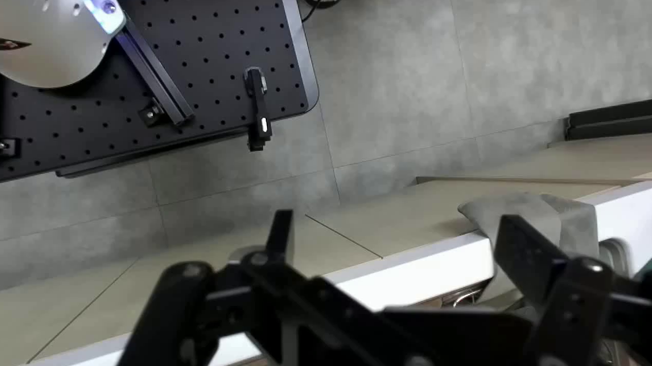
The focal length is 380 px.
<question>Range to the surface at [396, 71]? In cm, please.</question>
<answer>Estimated at 146 centimeters.</answer>
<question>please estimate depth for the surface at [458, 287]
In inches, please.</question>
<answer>21 inches from the camera.</answer>
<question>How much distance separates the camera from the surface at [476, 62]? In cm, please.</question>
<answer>154 centimeters.</answer>
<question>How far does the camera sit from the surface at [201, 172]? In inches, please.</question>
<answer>Roughly 51 inches from the viewpoint.</answer>
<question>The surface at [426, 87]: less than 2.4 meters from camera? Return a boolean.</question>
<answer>true</answer>
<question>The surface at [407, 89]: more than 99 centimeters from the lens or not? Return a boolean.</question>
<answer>true</answer>
